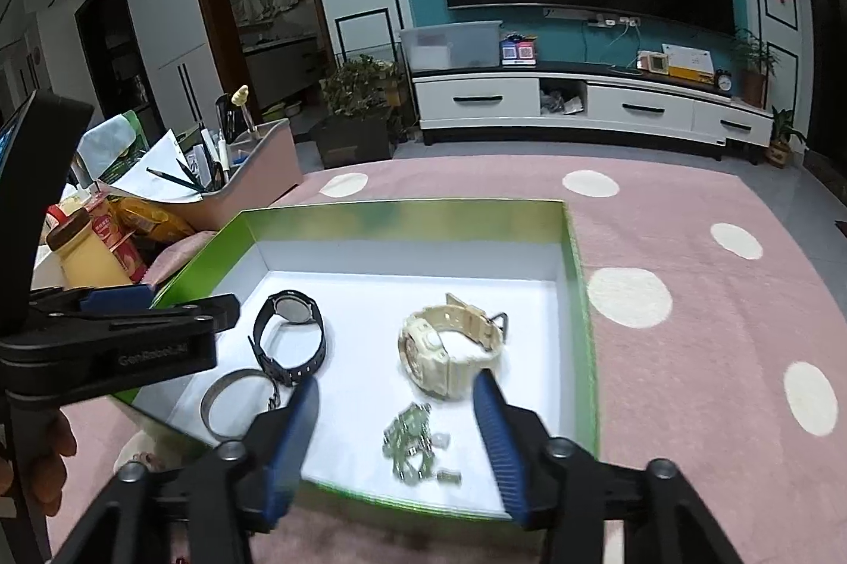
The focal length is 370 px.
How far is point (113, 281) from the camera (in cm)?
32.1
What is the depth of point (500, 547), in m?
0.141
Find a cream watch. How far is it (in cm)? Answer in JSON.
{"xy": [444, 376], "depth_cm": 19.8}
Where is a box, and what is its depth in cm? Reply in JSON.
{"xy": [378, 260], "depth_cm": 30.7}
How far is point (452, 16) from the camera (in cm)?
156.6
